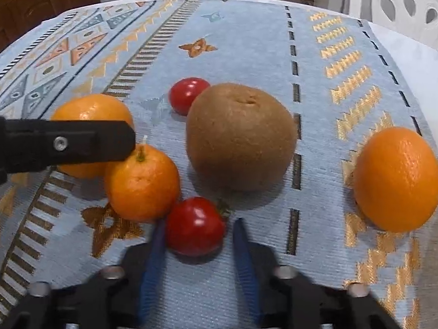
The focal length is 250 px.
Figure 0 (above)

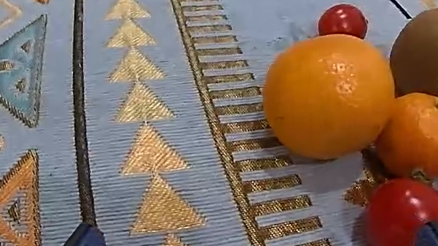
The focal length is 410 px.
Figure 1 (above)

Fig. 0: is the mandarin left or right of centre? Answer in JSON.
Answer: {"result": "left"}
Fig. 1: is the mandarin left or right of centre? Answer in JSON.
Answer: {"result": "right"}
